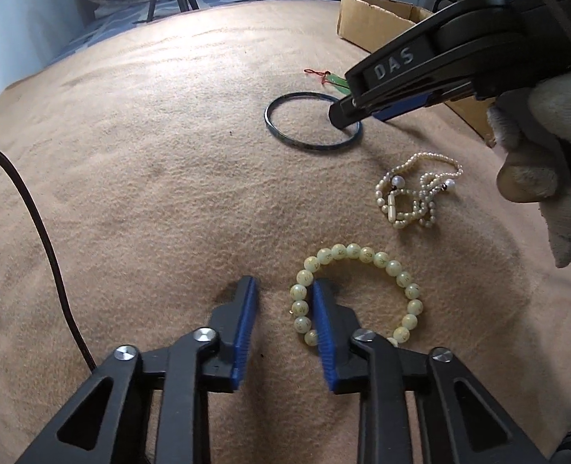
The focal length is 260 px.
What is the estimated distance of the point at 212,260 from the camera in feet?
0.406

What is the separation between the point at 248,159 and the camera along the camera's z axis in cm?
15.5

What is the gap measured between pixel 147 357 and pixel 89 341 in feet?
0.208

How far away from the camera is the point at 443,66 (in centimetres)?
6.3

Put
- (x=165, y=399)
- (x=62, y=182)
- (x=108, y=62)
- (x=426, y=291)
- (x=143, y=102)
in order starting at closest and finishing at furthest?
(x=165, y=399), (x=426, y=291), (x=62, y=182), (x=143, y=102), (x=108, y=62)

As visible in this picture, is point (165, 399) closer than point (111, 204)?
Yes

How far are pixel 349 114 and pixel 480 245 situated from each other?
11.9 centimetres

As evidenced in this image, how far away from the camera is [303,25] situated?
0.970ft

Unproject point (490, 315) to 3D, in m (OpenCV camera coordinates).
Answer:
(0.117, 0.049, 0.112)

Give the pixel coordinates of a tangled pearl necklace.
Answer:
(413, 193)

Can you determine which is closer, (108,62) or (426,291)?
(426,291)

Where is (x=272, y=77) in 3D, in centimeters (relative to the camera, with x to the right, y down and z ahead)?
(-1.2, -13.7, 20.6)

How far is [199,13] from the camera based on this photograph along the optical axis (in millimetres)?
334

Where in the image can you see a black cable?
(36, 222)

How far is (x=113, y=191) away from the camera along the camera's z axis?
0.141m

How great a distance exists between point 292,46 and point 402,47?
0.229m

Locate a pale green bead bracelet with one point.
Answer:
(365, 254)

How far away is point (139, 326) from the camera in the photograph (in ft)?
0.347

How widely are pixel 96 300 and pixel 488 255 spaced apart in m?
0.228

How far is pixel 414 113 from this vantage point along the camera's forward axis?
7.51 inches

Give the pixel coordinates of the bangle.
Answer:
[281,130]
